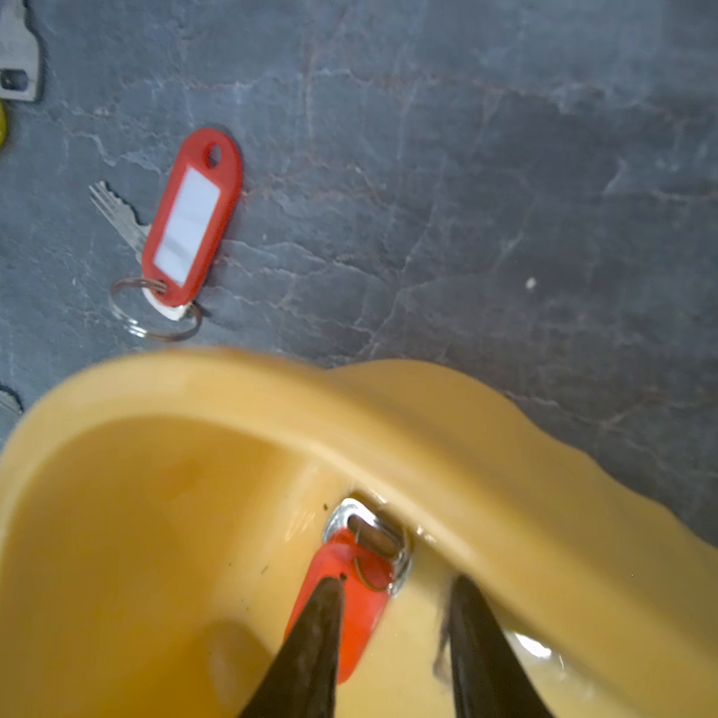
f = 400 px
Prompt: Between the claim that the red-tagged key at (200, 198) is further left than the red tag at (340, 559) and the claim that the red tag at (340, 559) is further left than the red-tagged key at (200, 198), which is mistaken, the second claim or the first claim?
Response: the second claim

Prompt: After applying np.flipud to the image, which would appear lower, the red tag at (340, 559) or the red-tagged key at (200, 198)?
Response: the red-tagged key

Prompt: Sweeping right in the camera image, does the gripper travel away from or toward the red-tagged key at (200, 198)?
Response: away from

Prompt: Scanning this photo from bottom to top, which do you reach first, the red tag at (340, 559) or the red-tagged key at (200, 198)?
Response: the red tag

